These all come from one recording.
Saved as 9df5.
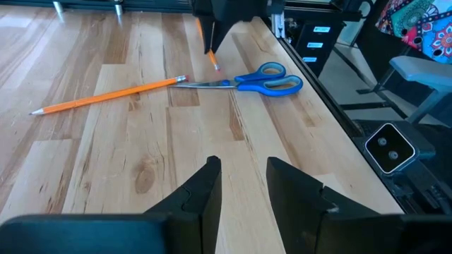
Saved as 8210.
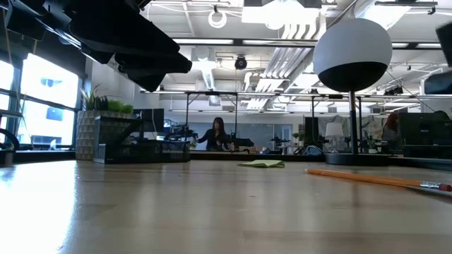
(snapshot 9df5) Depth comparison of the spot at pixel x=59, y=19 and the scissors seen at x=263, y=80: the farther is the spot at pixel x=59, y=19.
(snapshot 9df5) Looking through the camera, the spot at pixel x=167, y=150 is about 9.7 inches away.
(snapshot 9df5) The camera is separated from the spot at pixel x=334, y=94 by 76.5 inches.
